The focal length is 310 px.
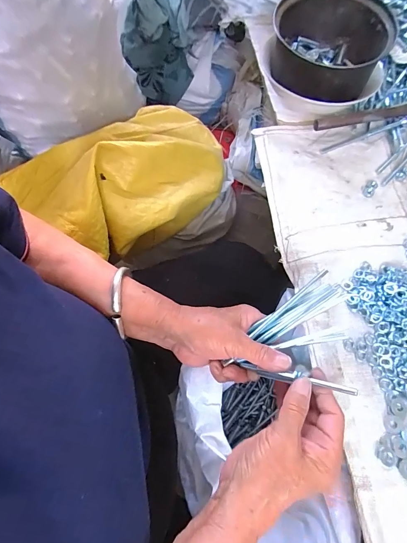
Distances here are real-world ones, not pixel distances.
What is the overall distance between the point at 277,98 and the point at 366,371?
1.446 ft

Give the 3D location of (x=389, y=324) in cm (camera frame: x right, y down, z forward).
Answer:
(22.1, 6.2, 35.7)

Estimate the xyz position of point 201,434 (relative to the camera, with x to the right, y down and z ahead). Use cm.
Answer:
(-0.1, 20.7, 39.9)

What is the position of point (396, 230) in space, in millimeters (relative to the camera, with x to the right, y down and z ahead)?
(271, -58, 420)

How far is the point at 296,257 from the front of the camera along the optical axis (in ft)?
1.333

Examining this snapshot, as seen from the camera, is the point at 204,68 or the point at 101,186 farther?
the point at 204,68

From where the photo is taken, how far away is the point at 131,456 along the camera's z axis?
10.23 inches

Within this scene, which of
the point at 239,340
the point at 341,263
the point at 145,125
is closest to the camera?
the point at 239,340

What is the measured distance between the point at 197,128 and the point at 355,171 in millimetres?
323

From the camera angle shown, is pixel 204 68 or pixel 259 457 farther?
pixel 204 68

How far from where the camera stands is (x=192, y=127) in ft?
2.024

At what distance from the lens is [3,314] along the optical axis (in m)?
0.222

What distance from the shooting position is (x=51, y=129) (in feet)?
1.813

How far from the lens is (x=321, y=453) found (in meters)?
0.252

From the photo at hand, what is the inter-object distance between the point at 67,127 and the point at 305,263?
0.474 m

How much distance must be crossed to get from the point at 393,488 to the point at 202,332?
24.4 centimetres

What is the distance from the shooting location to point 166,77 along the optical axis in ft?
2.418

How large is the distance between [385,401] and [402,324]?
0.090 metres

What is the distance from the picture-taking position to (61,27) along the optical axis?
43.2 cm

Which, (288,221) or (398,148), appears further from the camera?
(398,148)

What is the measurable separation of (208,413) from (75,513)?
0.756 feet

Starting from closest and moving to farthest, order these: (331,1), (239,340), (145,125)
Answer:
(239,340), (331,1), (145,125)

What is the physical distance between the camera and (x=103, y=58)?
49.2 centimetres
